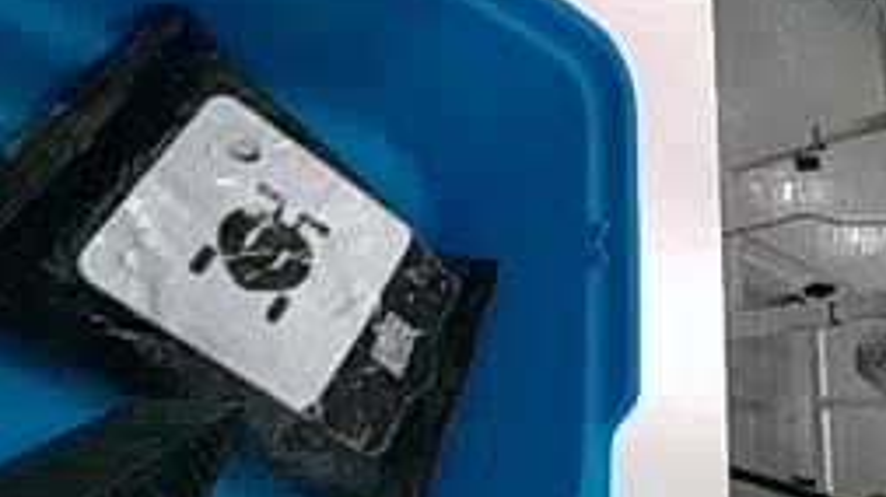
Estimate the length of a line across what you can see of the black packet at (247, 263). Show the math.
Real span ≈ 13.5 cm
Endpoints: (14, 141), (464, 376)
Apparent span = √((464 - 14)² + (376 - 141)²) = 508 px
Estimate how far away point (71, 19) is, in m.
0.20
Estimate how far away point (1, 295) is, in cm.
16.3
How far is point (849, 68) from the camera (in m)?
2.94
